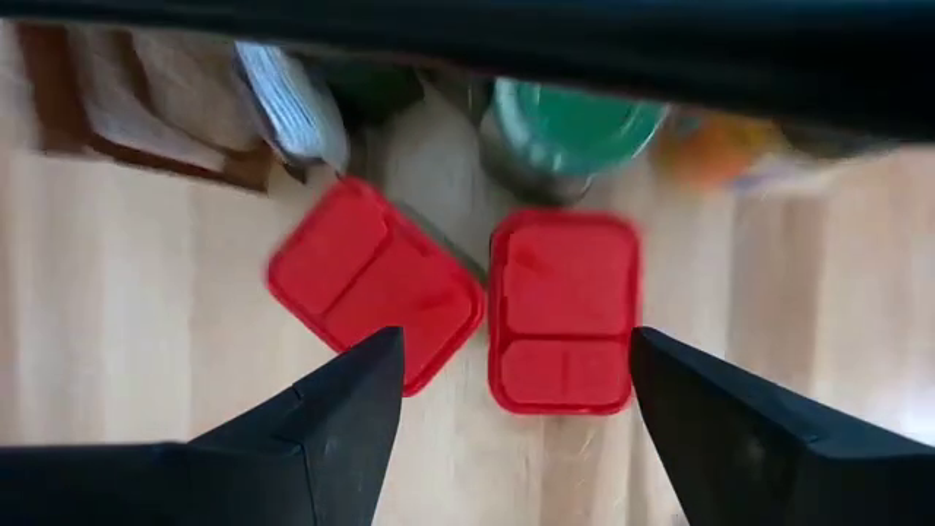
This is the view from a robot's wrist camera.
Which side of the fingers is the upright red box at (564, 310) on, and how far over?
Right: 1.8 centimetres
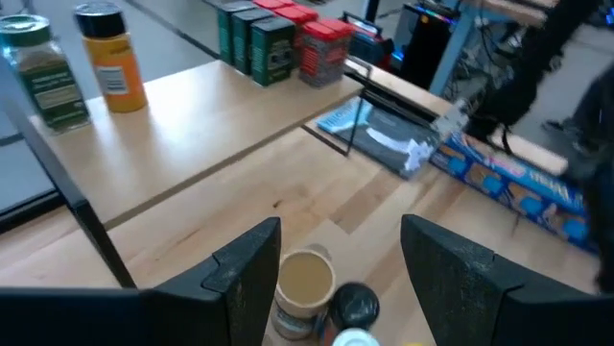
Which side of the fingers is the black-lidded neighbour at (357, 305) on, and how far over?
Right: 3.4 centimetres
